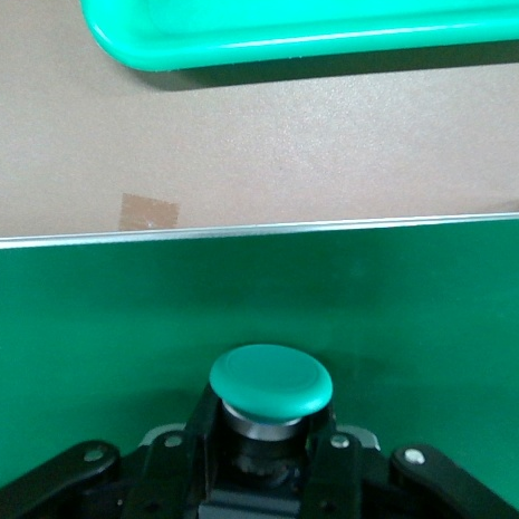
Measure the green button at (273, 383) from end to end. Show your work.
Real size ≈ 3.8 cm
Endpoints: (210, 383), (332, 383)
Apparent size = 332 - 210 = 122 px
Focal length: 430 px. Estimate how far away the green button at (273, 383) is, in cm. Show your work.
Depth = focal length × real size / apparent size = 430 × 3.8 / 122 = 13.4 cm
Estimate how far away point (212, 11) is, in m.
0.201
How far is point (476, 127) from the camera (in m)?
0.205
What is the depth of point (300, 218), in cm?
21.7
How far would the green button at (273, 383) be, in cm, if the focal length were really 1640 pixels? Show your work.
Depth = focal length × real size / apparent size = 1640 × 3.8 / 122 = 51.1 cm
